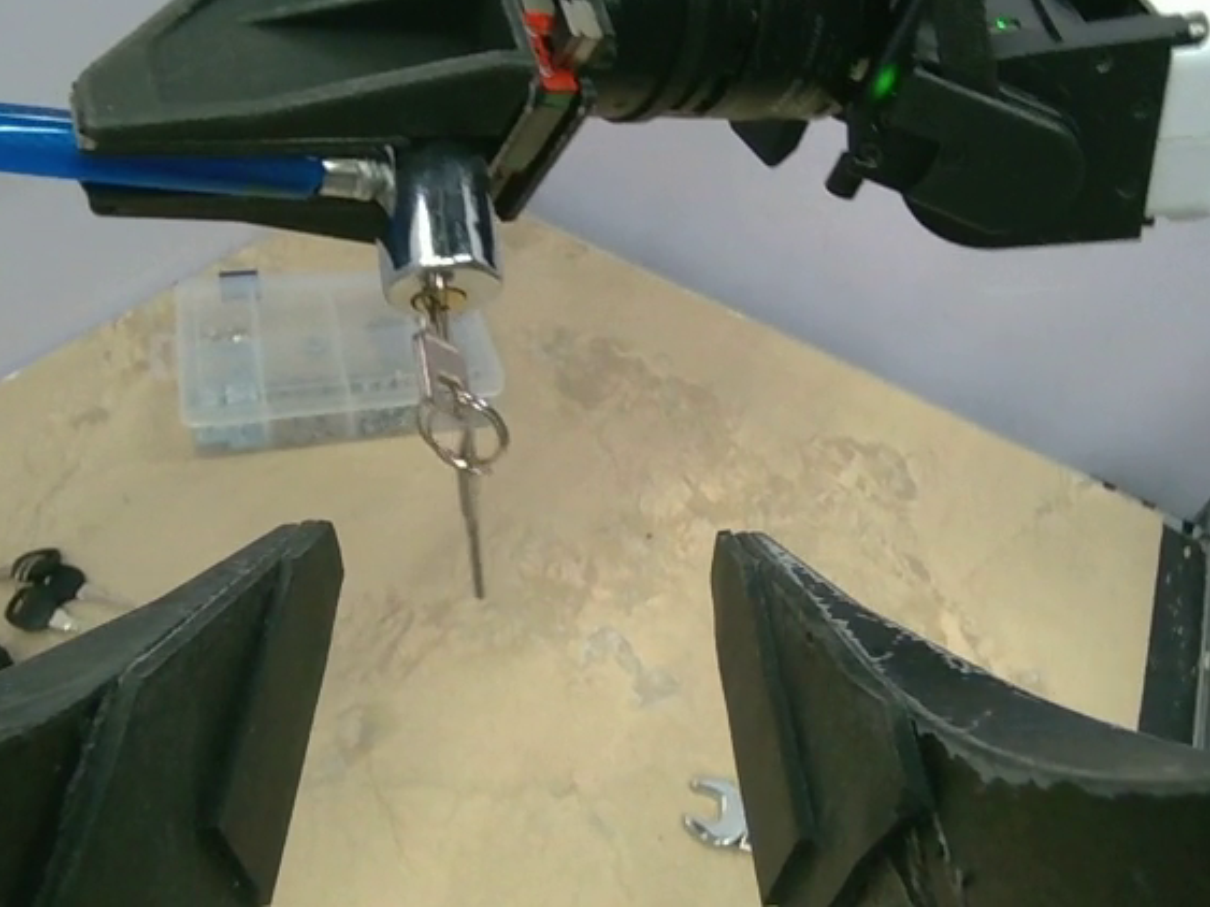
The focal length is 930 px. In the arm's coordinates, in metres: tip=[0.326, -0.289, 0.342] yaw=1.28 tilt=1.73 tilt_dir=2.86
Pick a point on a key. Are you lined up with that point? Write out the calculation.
Key: at (35, 611)
Where the gripper would land if lowered straight down: below the picture
Offset right in the picture ≈ -0.229 m
Offset up in the picture ≈ 0.199 m
Picture right, in the arm's axes = (cos(yaw), sin(yaw)) = (cos(1.28), sin(1.28)) = (0.287, 0.958)
Picture up, in the arm's axes = (-sin(yaw), cos(yaw)) = (-0.958, 0.287)
Move = offset right * picture right + offset up * picture up = -0.229 * (0.287, 0.958) + 0.199 * (-0.958, 0.287) = (-0.256, -0.162) m
New position = tip + move = (0.326, -0.289) + (-0.256, -0.162) = (0.070, -0.451) m
Length of the move = sqrt((-0.256)^2 + (-0.162)^2) = 0.303 m
Lined up (within 0.02 m)? 0.303 >= 0.02, so no
